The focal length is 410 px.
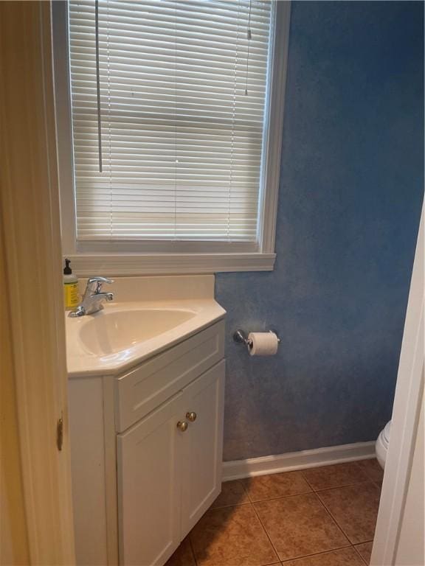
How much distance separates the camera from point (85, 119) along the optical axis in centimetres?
149

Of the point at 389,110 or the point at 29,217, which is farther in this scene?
the point at 389,110

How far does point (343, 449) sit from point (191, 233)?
1395mm

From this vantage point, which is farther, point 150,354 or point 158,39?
point 158,39

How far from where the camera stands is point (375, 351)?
6.77 ft

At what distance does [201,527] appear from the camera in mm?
1676

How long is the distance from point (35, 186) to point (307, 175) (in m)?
1.42

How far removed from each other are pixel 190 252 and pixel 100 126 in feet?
1.96

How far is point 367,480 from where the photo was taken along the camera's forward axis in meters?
2.00

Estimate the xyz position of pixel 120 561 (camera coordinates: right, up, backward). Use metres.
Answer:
(-0.27, -0.81, -1.18)

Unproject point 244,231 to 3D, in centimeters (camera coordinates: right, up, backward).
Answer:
(14, 23, -179)

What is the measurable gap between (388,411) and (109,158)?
186 cm

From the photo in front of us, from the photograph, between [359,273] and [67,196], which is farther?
[359,273]

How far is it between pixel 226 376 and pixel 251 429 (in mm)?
325

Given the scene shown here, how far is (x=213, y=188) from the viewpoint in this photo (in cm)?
171

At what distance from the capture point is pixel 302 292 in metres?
1.88

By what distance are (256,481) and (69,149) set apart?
1.69m

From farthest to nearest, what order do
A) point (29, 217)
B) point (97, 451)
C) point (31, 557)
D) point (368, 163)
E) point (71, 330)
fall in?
point (368, 163) → point (71, 330) → point (97, 451) → point (31, 557) → point (29, 217)

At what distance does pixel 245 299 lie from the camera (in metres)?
1.80

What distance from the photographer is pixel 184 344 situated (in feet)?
4.25

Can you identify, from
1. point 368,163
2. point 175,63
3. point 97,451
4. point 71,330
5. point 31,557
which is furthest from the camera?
point 368,163

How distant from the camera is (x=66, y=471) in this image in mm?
688

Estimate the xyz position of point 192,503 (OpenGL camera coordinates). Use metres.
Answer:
(-0.07, -0.80, -1.47)
